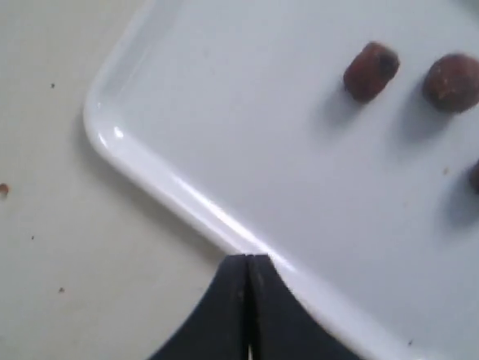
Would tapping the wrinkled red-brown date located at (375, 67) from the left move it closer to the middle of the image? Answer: No
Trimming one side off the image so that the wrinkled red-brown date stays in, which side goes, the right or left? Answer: Left
